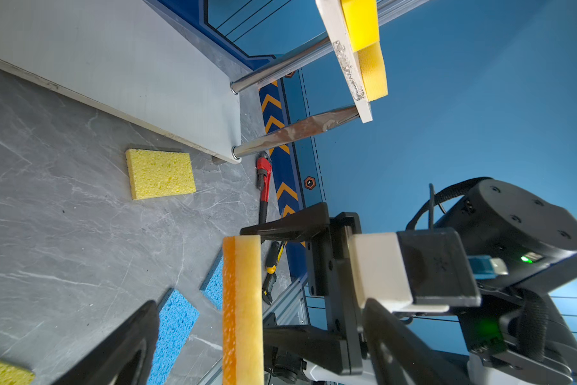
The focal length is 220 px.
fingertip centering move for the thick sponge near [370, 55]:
14.4 centimeters right; 10.8 centimeters up.
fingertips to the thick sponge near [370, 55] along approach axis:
26.7 centimeters.
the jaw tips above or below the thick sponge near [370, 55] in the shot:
Below.
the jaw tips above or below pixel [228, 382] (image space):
Above.
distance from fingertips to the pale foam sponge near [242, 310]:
2.7 centimeters.
